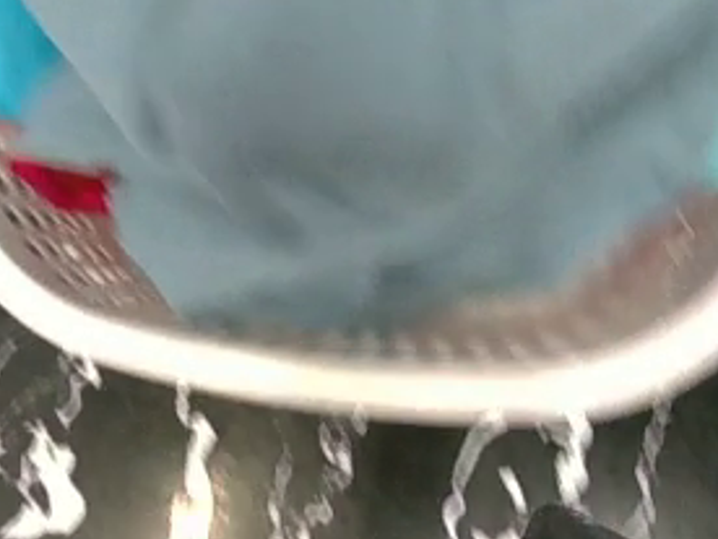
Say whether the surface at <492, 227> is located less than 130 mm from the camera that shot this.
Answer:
no
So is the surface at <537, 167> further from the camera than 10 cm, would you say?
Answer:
yes
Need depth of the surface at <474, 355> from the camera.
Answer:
32.6 cm
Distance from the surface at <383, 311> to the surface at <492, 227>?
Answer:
5.3 cm
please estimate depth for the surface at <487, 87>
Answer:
20.3 cm
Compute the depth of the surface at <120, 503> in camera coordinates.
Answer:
35.0 cm
